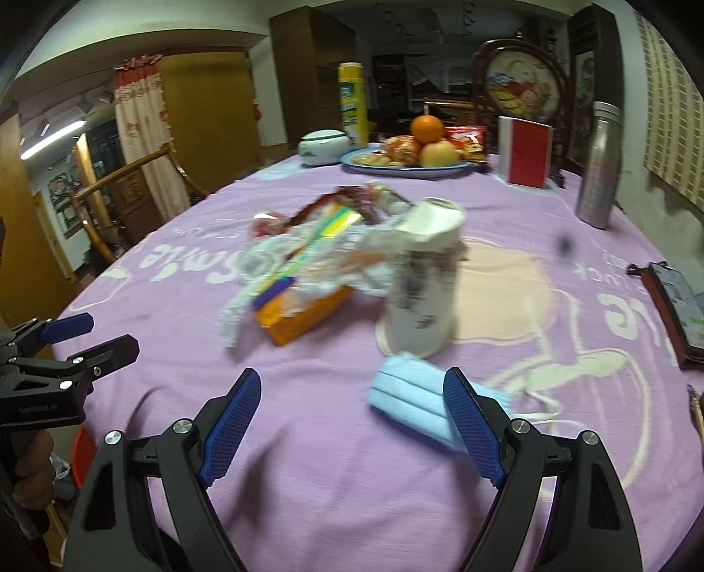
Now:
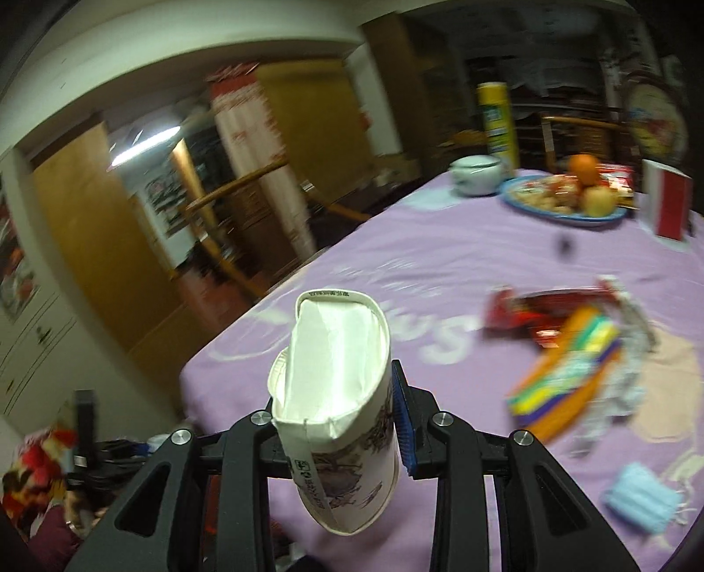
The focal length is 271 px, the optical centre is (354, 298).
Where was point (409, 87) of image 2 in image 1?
[304, 79]
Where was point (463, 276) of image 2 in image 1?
hidden
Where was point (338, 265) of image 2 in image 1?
[176, 229]
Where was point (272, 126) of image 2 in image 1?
[164, 117]
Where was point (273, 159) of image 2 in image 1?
[159, 149]
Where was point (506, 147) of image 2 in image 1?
[354, 121]
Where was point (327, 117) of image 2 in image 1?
[220, 108]
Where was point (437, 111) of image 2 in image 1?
[328, 102]
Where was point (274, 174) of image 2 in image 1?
[157, 163]
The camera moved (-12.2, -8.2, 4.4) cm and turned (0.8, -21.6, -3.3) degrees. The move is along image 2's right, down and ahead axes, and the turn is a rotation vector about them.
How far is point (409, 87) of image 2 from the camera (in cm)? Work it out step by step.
Match in image 1: (304, 79)
Lens distortion: too large to triangulate
Estimated depth ≈ 178.8 cm
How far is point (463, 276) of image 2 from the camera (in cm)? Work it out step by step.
Match in image 1: hidden, so can't triangulate
Estimated depth ≈ 34.9 cm
